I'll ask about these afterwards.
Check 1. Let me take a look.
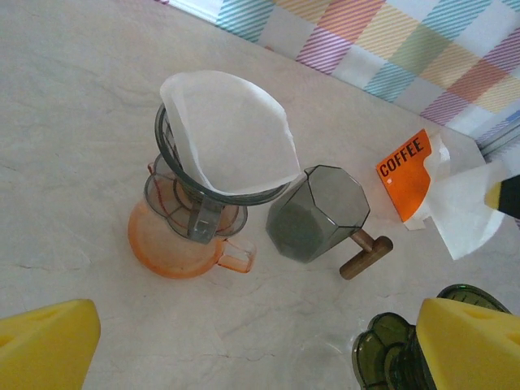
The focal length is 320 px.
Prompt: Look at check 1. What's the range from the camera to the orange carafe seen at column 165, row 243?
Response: about 337 millimetres

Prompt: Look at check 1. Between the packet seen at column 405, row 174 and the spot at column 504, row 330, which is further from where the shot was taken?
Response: the packet seen at column 405, row 174

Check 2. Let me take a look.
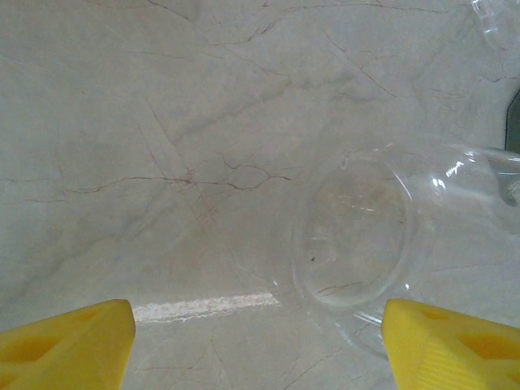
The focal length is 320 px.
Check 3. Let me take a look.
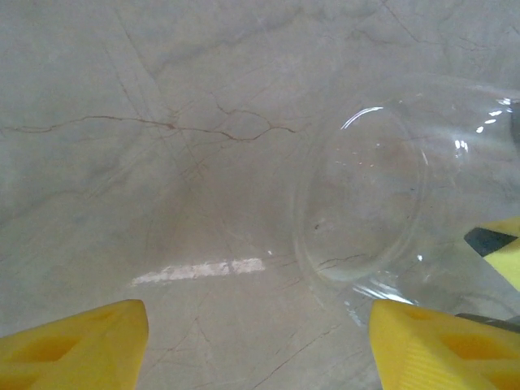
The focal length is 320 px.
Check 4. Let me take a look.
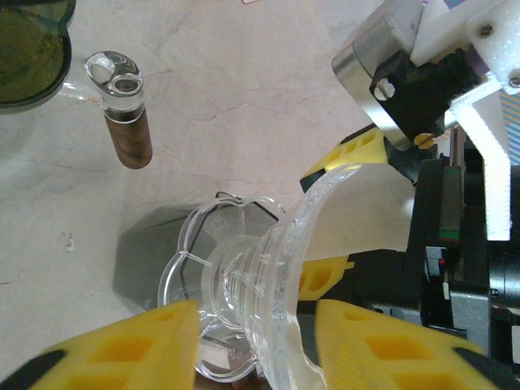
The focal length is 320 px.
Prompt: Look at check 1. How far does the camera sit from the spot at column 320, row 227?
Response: about 339 millimetres

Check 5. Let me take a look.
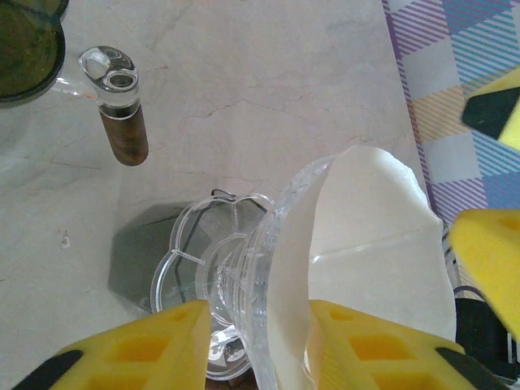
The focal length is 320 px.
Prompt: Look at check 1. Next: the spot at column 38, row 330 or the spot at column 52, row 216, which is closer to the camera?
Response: the spot at column 38, row 330

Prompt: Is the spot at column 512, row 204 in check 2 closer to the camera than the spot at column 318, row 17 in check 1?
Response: yes

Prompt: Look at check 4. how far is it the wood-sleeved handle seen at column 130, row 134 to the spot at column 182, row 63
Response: about 142 millimetres

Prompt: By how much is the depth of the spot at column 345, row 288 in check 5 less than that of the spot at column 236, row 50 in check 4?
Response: 170 millimetres

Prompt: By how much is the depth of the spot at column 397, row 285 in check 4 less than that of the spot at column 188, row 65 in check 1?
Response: 407 millimetres

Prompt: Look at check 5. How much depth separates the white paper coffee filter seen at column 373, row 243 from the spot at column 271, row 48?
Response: about 207 millimetres

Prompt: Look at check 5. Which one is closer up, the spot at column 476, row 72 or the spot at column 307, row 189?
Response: the spot at column 307, row 189

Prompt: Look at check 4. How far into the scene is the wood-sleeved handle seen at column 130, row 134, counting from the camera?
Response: about 166 millimetres

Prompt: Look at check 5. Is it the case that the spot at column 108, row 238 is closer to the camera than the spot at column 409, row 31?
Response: yes

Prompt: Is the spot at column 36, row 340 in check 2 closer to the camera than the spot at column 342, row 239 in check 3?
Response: yes

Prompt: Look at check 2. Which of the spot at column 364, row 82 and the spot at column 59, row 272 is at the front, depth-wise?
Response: the spot at column 59, row 272

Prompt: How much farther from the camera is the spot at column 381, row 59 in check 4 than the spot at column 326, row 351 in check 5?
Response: 23 millimetres

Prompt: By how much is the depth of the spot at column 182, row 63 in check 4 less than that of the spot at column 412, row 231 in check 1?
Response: 253 millimetres

